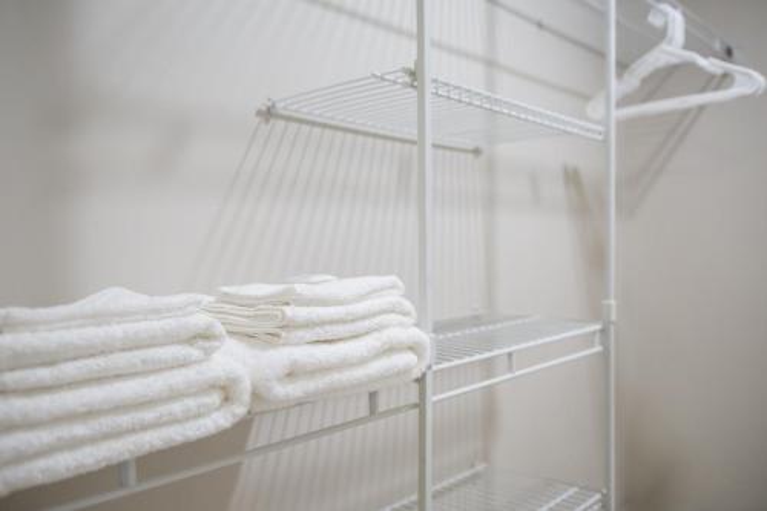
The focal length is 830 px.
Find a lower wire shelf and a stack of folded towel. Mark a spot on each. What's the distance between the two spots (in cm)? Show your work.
Lower wire shelf: at (506, 344), depth ≈ 132.2 cm
Stack of folded towel: at (321, 336), depth ≈ 100.4 cm
Gap across the image ≈ 27.6 cm
Depth gap = 132.2 − 100.4 = 31.8 cm
Total distance = √(gap across the image² + depth gap²) = √(27.6² + 31.8²) = 42.1 cm
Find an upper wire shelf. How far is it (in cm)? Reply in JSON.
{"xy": [448, 112], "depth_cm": 135.4}
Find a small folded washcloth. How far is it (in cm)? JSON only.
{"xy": [313, 319], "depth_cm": 99.4}
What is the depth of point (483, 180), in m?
1.665
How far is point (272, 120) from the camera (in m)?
1.242
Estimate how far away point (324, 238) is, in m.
1.326
